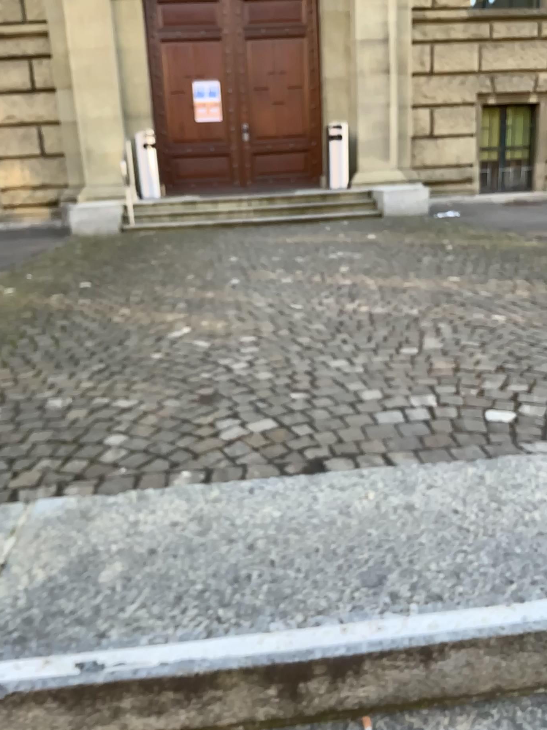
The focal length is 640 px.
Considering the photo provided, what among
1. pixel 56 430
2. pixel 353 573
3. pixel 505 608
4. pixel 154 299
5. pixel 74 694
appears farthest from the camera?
pixel 154 299

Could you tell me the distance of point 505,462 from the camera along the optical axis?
72.0 inches

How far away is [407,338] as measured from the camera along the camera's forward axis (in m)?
3.17

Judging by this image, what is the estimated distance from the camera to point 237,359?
2.99 m

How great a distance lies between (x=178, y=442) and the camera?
2.11m

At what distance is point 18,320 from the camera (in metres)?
4.10

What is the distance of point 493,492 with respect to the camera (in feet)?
5.47

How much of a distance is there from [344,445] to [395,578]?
70 cm

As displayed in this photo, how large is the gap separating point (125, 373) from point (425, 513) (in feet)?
5.50

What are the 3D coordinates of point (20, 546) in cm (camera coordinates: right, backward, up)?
(-61, -156, -44)

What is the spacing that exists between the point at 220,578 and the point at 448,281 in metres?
3.48

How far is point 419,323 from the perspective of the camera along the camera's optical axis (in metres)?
3.43

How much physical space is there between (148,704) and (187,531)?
0.46 metres

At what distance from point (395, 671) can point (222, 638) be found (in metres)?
0.33

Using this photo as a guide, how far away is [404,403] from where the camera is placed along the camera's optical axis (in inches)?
91.8

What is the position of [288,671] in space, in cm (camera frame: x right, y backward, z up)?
(3, -118, -56)

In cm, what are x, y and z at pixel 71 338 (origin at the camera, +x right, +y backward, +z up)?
(-113, -358, 15)

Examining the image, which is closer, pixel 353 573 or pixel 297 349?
pixel 353 573

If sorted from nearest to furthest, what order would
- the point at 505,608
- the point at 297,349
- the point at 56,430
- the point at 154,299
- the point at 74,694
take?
the point at 74,694, the point at 505,608, the point at 56,430, the point at 297,349, the point at 154,299

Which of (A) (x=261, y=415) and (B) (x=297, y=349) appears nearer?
(A) (x=261, y=415)

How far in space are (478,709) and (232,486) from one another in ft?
2.75

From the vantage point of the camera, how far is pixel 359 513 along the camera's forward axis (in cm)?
163

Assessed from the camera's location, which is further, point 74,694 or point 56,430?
point 56,430
